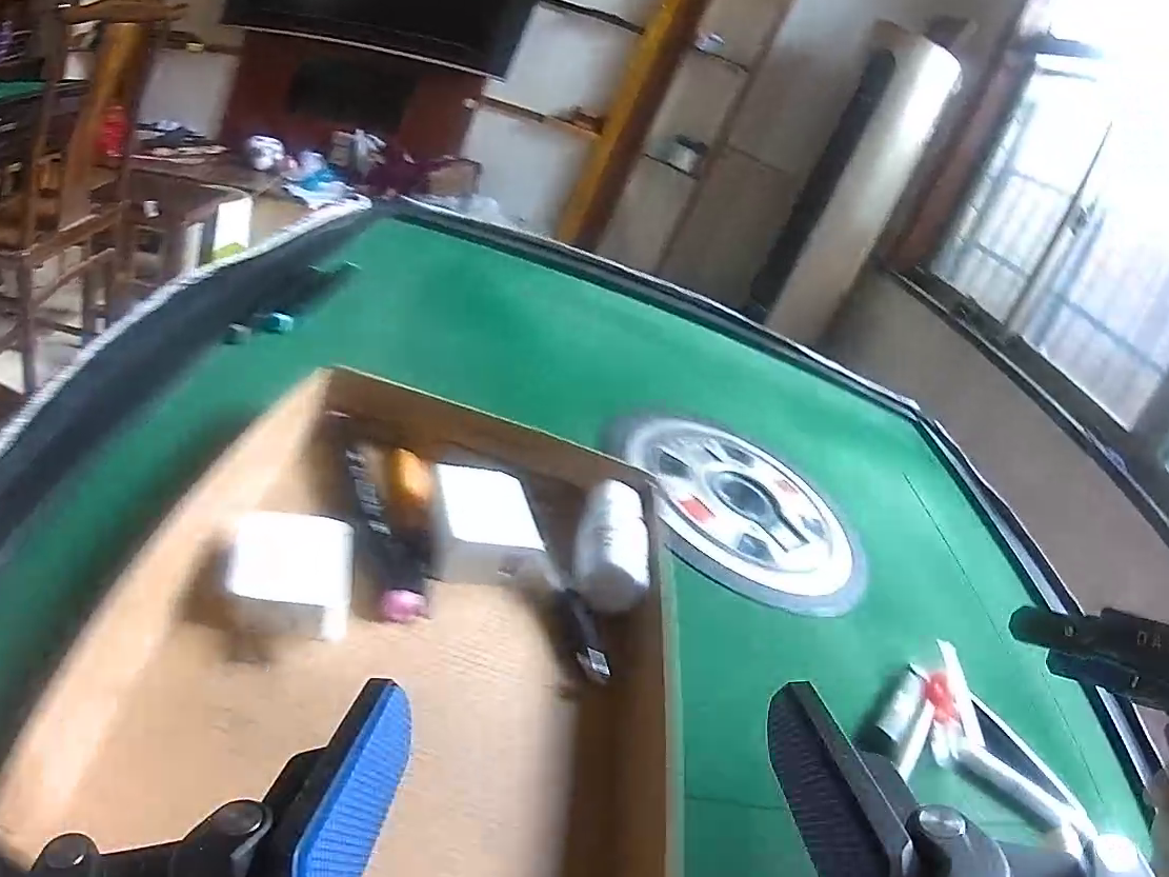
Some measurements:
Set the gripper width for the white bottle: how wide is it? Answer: Approx. 34 millimeters
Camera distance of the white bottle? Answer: Approx. 285 millimeters
